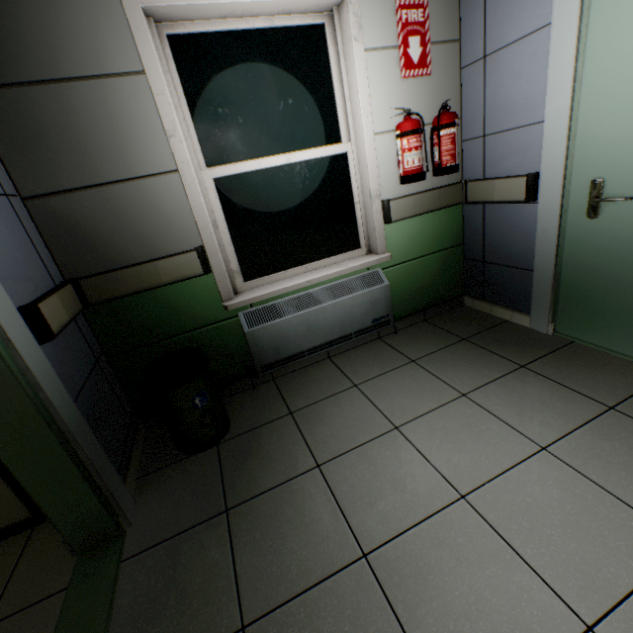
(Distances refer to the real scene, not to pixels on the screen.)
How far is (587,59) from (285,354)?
2.47 m

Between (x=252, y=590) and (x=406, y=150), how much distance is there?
260 cm

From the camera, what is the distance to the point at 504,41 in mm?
2041

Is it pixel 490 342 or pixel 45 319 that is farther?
pixel 490 342

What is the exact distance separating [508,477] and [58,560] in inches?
84.6

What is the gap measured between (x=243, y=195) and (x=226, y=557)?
2.07 metres

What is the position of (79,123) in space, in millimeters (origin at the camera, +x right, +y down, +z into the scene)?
(-1264, -1032, 1688)

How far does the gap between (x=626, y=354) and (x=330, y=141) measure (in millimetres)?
2414

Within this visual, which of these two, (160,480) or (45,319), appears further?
(160,480)

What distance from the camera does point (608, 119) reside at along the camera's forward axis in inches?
66.4

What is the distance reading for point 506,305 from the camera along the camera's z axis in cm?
267

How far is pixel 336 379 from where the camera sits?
240 cm

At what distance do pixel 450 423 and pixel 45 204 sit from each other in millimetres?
2558

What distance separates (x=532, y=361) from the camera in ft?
7.02

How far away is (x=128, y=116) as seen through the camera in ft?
5.75

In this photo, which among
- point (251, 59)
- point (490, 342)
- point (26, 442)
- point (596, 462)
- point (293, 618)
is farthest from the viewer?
point (490, 342)

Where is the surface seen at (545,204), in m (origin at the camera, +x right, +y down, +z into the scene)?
(1.52, -0.75, 2.11)

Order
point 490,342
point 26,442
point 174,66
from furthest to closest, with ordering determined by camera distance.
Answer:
point 490,342, point 174,66, point 26,442

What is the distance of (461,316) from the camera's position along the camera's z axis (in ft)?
9.57

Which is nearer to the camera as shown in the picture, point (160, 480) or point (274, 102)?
point (160, 480)

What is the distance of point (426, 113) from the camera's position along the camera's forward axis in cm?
239

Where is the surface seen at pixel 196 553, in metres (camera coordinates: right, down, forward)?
(-0.54, 1.05, 1.41)

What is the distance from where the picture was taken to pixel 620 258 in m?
1.83
